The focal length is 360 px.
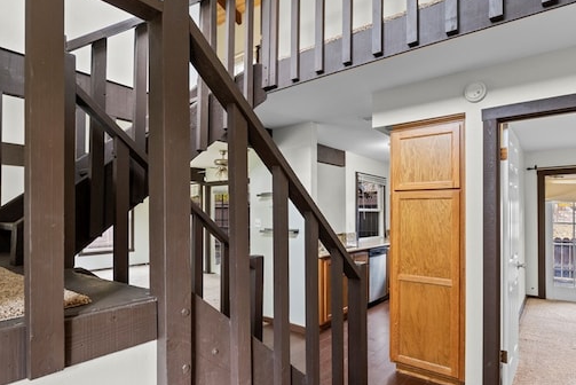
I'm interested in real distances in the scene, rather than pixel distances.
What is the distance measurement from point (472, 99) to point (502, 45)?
43 cm

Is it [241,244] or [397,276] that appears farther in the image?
[397,276]

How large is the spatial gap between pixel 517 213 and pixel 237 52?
3.94 m

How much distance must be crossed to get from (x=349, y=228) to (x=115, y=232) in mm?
4557

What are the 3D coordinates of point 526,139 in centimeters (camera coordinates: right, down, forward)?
(312, -69, 465)

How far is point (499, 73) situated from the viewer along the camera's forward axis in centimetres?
249

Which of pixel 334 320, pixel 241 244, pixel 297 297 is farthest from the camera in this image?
pixel 297 297

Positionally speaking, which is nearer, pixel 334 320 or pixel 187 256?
pixel 187 256

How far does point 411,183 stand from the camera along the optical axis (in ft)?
9.35

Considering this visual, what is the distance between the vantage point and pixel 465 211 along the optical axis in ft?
8.52

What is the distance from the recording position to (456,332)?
258cm

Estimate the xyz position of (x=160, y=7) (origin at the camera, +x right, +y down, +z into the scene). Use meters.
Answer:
(-0.29, -0.43, 0.87)

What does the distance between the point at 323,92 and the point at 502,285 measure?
200cm

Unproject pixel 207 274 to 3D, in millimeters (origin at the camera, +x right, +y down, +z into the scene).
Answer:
(-1733, 1792, 7854)

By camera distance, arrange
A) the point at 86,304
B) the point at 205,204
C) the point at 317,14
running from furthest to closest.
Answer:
the point at 205,204 > the point at 317,14 > the point at 86,304

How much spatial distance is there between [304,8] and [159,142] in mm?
3326

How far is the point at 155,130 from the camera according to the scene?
2.85 feet

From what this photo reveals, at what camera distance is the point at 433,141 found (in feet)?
9.09

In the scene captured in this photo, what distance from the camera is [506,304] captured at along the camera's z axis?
2546mm

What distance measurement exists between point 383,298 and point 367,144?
2.29 metres

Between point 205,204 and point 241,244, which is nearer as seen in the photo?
point 241,244

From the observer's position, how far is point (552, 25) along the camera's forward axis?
1.99m

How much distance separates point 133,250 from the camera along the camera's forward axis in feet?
26.1
